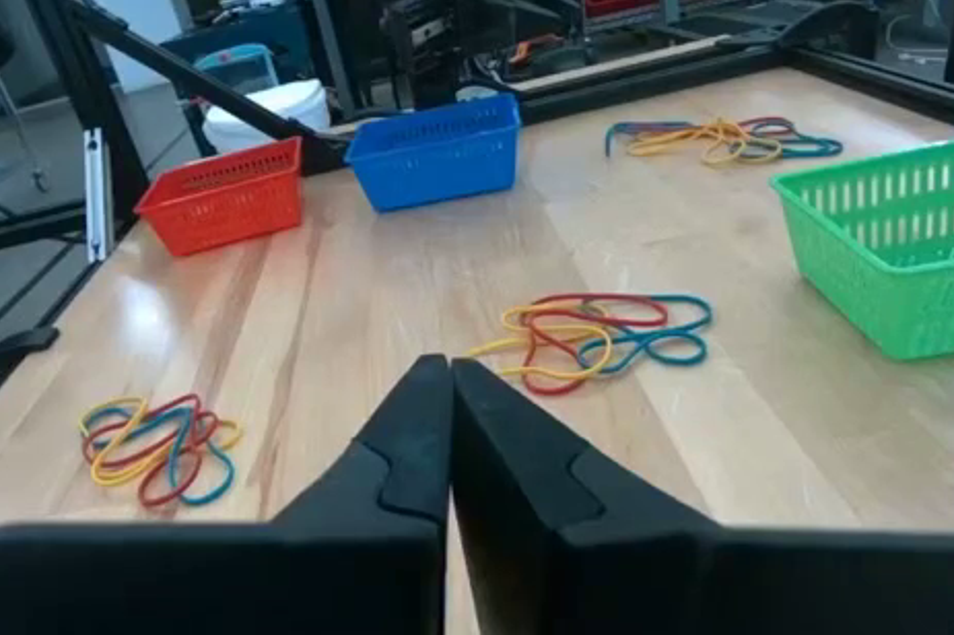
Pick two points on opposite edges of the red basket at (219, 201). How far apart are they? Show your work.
Physical size ≈ 13.8 cm
Opposite edges: (147, 219), (297, 180)
Size in pixels = √((297 − 147)² + (219 − 180)²) = 155 px
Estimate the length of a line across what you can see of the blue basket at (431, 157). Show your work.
Physical size ≈ 13.6 cm
Opposite edges: (356, 173), (515, 139)
Size in pixels = √((515 − 356)² + (173 − 139)²) = 163 px
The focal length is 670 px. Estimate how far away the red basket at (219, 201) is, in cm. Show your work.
Depth = focal length × physical size / size in pixels = 670 × 13.8 / 155 = 59.7 cm
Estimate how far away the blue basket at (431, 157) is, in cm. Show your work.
Depth = focal length × physical size / size in pixels = 670 × 13.6 / 163 = 55.9 cm
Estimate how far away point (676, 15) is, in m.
3.224
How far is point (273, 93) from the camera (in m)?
2.487
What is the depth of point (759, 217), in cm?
43.9
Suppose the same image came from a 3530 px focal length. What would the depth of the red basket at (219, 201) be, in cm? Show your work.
Depth = focal length × physical size / size in pixels = 3530 × 13.8 / 155 = 314.3 cm
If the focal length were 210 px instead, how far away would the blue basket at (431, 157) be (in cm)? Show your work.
Depth = focal length × physical size / size in pixels = 210 × 13.6 / 163 = 17.5 cm
